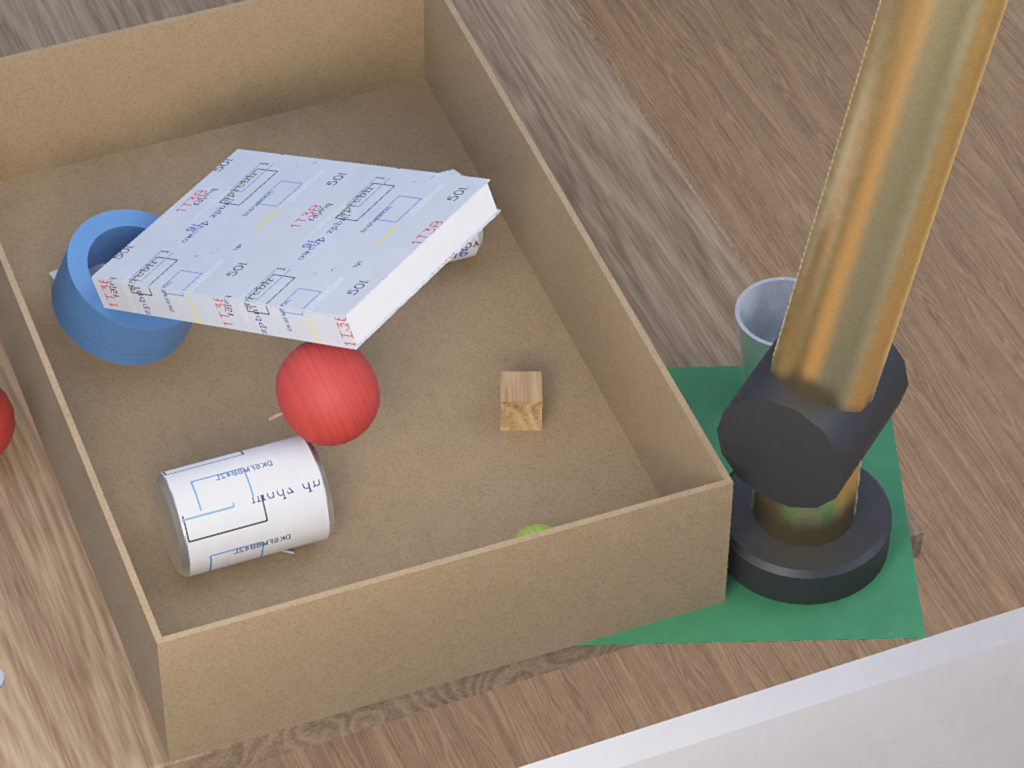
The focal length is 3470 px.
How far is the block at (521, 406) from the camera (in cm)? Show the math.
Actual size ~ 4.1 cm
Opposite edges: (521, 372), (521, 429)
Size in the image = 429 - 372 = 57 px
Distance = focal length * actual size / size in the image = 3470 * 4.1 / 57 = 249.6 cm
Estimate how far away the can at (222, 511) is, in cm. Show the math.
Actual size ~ 12.0 cm
Opposite edges: (160, 528), (327, 483)
Size in the image = sqrt((327 - 160)**2 + (528 - 483)**2) = 173 px
Distance = focal length * actual size / size in the image = 3470 * 12.0 / 173 = 240.7 cm
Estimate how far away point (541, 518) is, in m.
2.45
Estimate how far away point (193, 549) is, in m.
2.36
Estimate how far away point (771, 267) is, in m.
3.98
